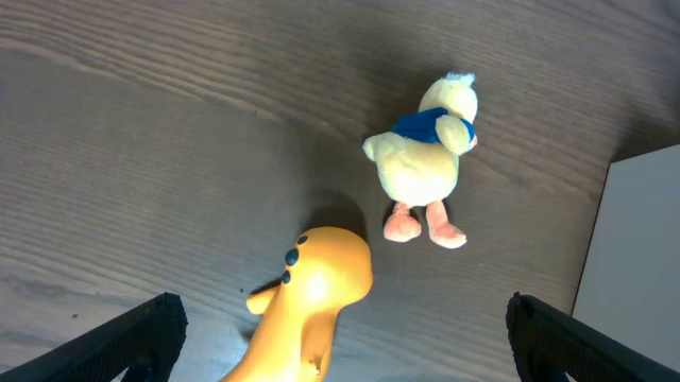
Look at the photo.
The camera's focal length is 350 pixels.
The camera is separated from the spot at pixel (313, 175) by 0.317 m.
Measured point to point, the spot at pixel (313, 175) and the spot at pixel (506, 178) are 0.184 m apart.
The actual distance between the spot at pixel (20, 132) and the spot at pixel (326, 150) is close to 0.273 m.
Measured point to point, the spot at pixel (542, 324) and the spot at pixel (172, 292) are 0.291 m apart.
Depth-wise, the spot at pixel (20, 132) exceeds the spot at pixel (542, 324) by 0.224 m.
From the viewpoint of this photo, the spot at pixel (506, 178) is 0.330 m away.
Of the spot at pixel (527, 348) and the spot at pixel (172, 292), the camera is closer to the spot at pixel (527, 348).
